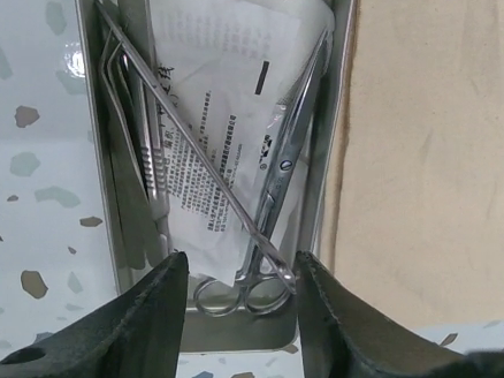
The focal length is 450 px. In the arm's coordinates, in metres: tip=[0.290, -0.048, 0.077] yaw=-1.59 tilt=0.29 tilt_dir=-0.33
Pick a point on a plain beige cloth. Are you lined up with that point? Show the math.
Plain beige cloth: at (479, 183)
Where the gripper would land: (237, 191)
Offset right in the picture ~ 0.121 m
Offset up in the picture ~ -0.019 m
Picture right, in the arm's axes = (cos(yaw), sin(yaw)) = (cos(-1.59), sin(-1.59)) = (-0.019, -1.000)
Picture up, in the arm's axes = (-sin(yaw), cos(yaw)) = (1.000, -0.019)
Move = offset right * picture right + offset up * picture up = 0.121 * (-0.019, -1.000) + (-0.019) * (1.000, -0.019) = (-0.021, -0.121) m
Target = tip + move = (0.290, -0.048) + (-0.021, -0.121) = (0.269, -0.169) m
Length of the move = sqrt((-0.021)**2 + (-0.121)**2) = 0.123 m
Lined up (within 0.02 m)? 0.123 >= 0.02, so no
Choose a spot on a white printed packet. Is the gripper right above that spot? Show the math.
White printed packet: at (222, 46)
Where the gripper would land: (237, 191)
Offset right in the picture ~ -0.004 m
Offset up in the picture ~ 0.056 m
Picture right, in the arm's axes = (cos(yaw), sin(yaw)) = (cos(-1.59), sin(-1.59)) = (-0.019, -1.000)
Picture up, in the arm's axes = (-sin(yaw), cos(yaw)) = (1.000, -0.019)
Move = offset right * picture right + offset up * picture up = -0.004 * (-0.019, -1.000) + 0.056 * (1.000, -0.019) = (0.056, 0.003) m
Target = tip + move = (0.290, -0.048) + (0.056, 0.003) = (0.346, -0.045) m
Length of the move = sqrt(0.056**2 + 0.003**2) = 0.056 m
Lined up (within 0.02 m)? 0.056 >= 0.02, so no
